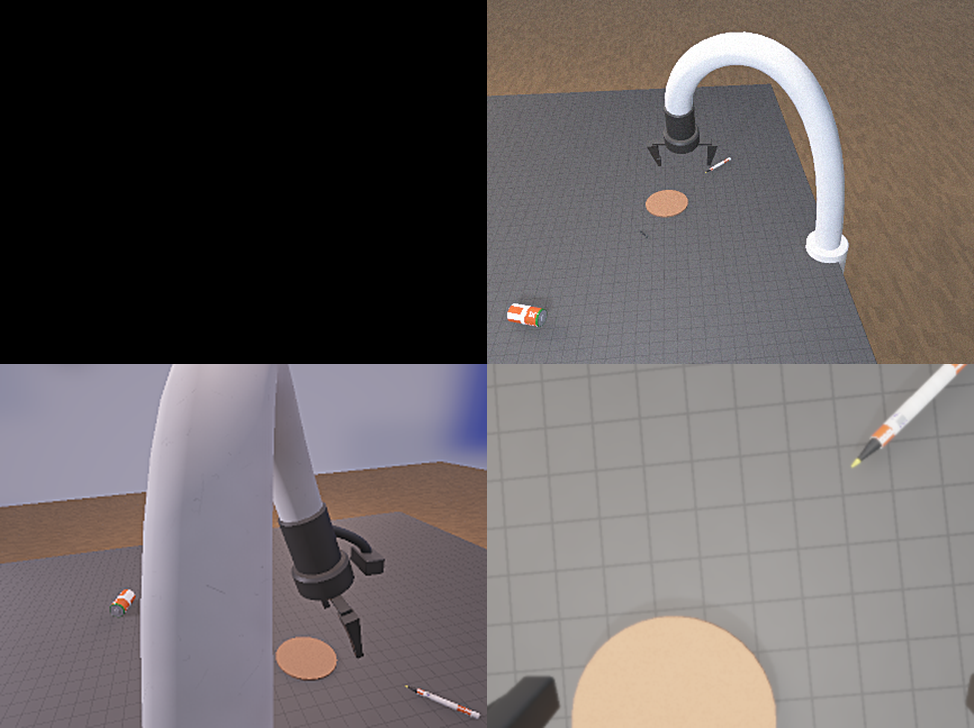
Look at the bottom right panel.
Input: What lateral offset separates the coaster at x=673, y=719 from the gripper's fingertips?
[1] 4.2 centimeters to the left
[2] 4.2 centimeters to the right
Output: 1
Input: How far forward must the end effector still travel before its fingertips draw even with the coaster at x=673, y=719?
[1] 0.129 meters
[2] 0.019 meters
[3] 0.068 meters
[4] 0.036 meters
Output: 3
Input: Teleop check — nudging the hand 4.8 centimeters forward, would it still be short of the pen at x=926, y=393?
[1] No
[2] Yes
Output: 2
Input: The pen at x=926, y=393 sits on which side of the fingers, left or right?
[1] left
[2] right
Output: 2
